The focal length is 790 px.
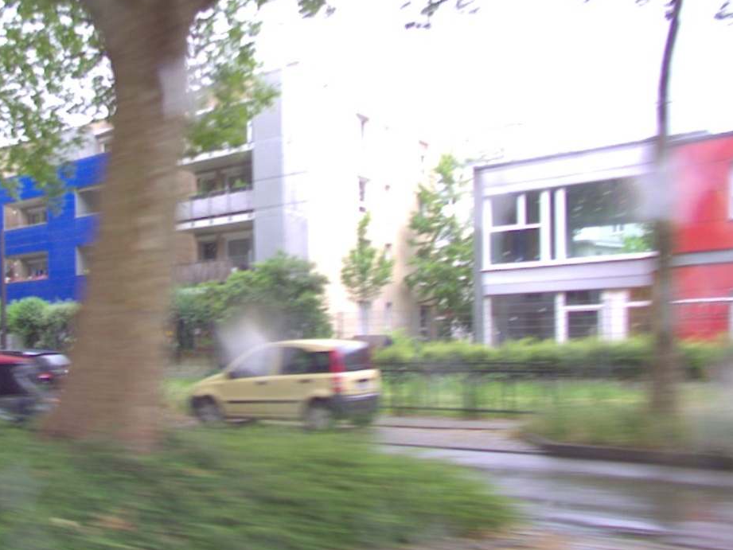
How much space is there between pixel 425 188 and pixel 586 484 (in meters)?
30.5

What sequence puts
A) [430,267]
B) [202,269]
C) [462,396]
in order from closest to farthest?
[462,396]
[202,269]
[430,267]

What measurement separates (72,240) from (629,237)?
2423 centimetres

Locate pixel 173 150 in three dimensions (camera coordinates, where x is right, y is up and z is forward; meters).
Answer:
(-1.46, 0.92, 5.92)

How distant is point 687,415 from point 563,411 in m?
1.45

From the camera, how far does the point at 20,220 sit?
41638 mm

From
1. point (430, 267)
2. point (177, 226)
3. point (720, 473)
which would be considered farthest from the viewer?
point (430, 267)

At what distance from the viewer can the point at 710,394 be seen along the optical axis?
11.1 meters

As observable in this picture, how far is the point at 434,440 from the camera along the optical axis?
22.4ft

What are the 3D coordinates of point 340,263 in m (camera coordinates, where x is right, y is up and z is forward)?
(-1.24, 0.46, 35.15)

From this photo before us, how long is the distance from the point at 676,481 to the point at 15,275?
3620 cm

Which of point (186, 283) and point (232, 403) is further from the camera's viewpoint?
point (186, 283)

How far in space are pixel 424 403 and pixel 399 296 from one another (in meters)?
24.7

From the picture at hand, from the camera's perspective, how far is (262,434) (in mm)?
6392

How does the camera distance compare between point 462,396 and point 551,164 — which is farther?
point 551,164

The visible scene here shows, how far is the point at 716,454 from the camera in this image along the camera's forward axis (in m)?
9.99

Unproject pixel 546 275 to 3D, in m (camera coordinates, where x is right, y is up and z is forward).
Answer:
(5.96, -0.05, 29.30)

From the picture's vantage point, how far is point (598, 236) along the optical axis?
28668 mm

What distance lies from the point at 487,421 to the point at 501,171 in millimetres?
18930

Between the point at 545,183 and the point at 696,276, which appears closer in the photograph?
the point at 696,276

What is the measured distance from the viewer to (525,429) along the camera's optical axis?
11.4 metres

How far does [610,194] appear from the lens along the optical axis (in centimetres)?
2864

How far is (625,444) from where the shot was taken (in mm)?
10348
